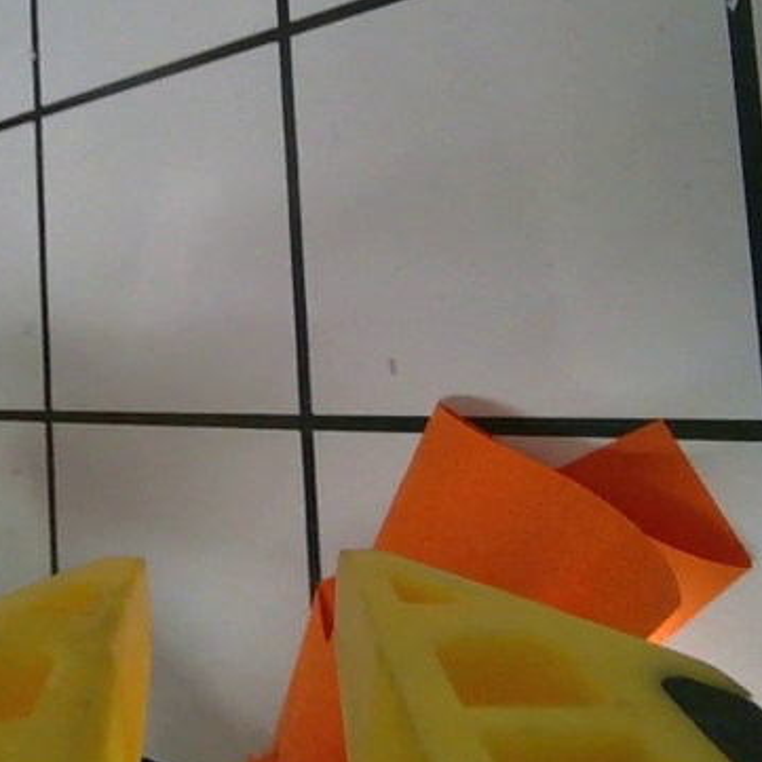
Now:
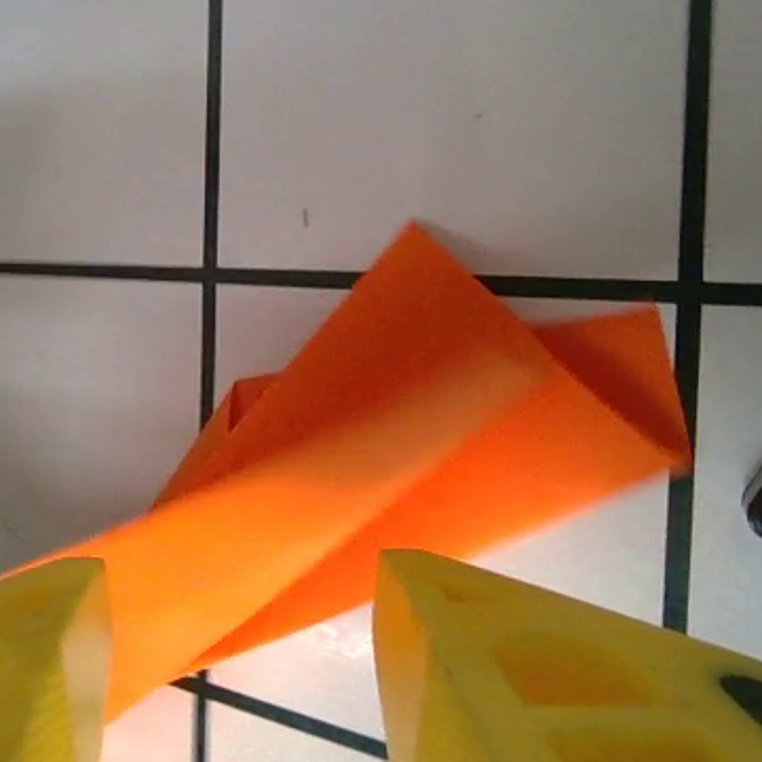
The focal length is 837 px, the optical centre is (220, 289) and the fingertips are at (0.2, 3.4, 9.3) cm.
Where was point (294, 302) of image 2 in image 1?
[388, 446]
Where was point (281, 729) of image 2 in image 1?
out of view
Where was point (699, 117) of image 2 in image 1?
out of view
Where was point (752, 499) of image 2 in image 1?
out of view
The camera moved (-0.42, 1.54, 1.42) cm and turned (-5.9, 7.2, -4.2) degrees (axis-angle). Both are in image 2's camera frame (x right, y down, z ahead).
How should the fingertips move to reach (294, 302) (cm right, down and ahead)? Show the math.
Match in image 1: (388, 446)
Lens distortion: small
With the camera's turn undone = (388, 446) rotated by (5.9, -7.2, 4.2) degrees = (271, 364)
Disparity in y = 364 - 302 = 62 px
Pixels from centre = 364 - 289 = 75 px
Depth = (focal length * move down - pixels from centre * move ahead) / disparity = (837 * 1.54 - 75 * 1.42) / 62 = (1288.98 - 106.5) / 62 = 1182.48 / 62 = 19.1 cm
Right of the camera = (x - centre x) * depth / focal length = (294 - 220) * 19.1 / 837 = 1.7 cm
Down from the camera = (y - centre y) * depth / focal length = (302 - 289) * 19.1 / 837 = 0.3 cm
Offset = (right, down, depth) - fingertips = (1.7, 0.3, 19.1) - (0.2, 3.4, 9.3) = (1.5, -3.1, 9.8) cm
Is that point where the fingertips would close? no
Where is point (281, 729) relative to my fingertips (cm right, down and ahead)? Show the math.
Match in image 1: out of view, so can't triangulate
Depth by eye: about 19.0 cm
Right of the camera = (x - centre x) * depth / focal length = (281 - 220) * 19.0 / 837 = 1.4 cm
Down from the camera = (y - centre y) * depth / focal length = (729 - 289) * 19.0 / 837 = 10.0 cm
Offset = (right, down, depth) - fingertips = (1.4, 10.0, 19.0) - (0.2, 3.4, 9.3) = (1.2, 6.6, 9.7) cm
Is that point where the fingertips would close? no
